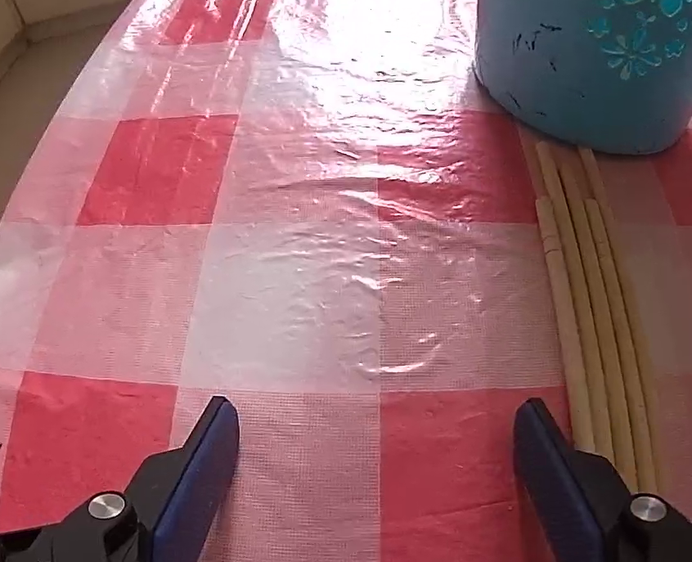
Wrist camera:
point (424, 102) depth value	0.190 m
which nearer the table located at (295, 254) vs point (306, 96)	the table located at (295, 254)
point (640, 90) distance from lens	0.140 m
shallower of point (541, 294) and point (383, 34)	point (541, 294)
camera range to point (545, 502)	0.091 m
